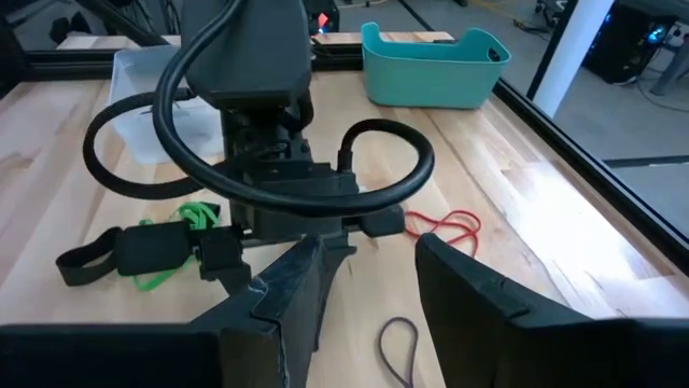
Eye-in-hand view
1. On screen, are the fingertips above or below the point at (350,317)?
Above.
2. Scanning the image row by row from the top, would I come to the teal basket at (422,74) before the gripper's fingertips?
Yes.
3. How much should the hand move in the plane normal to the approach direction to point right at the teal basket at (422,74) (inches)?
Right 3.8in, up 1.4in.
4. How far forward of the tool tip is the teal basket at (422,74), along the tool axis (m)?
0.400m.
